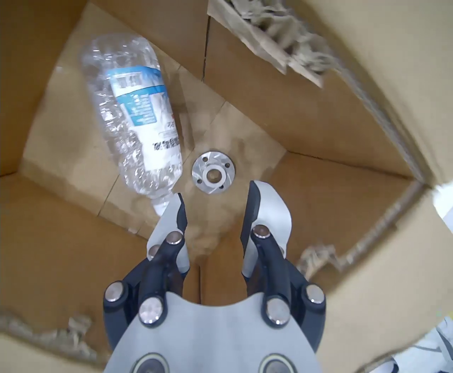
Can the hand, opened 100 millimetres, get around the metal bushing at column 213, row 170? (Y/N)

Y.

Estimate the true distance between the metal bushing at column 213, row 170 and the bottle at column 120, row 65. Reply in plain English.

Straight line: 147 millimetres.

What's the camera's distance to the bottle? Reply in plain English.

144 millimetres.

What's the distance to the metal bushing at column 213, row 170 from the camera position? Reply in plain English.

I'd estimate 234 millimetres.

